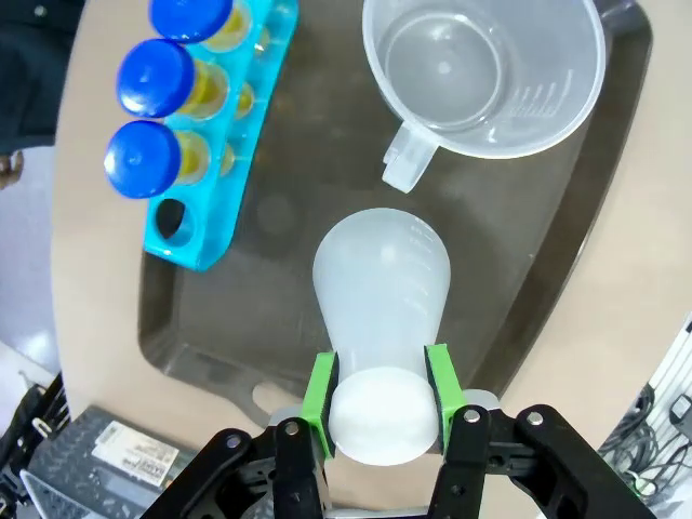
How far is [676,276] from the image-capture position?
0.263m

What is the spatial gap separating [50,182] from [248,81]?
156.2cm

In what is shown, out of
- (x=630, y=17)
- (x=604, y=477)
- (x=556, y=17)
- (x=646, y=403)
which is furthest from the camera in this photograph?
(x=646, y=403)

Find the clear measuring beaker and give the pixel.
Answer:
[481, 70]

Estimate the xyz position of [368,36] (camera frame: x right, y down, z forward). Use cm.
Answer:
(0.7, -7.9, 11.9)

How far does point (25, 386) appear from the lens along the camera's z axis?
65.66 inches

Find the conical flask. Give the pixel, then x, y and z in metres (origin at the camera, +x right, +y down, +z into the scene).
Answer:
(381,293), at (0.015, 0.013, 0.177)

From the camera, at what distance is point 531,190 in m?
0.246

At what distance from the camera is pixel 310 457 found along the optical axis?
0.098 meters

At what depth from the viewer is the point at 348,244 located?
0.212 metres

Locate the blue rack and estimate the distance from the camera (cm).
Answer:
[216,162], 20.0 cm

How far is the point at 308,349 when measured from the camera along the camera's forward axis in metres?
0.304

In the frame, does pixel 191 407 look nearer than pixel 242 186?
No

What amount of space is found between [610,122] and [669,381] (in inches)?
20.10

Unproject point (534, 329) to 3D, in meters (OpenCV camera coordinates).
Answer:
(0.133, 0.045, 0.256)

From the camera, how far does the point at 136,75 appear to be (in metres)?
0.128

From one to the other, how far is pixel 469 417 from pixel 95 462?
0.374 m

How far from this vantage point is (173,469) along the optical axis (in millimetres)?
331

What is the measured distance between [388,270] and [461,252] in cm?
9.7

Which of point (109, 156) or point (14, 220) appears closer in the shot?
point (109, 156)
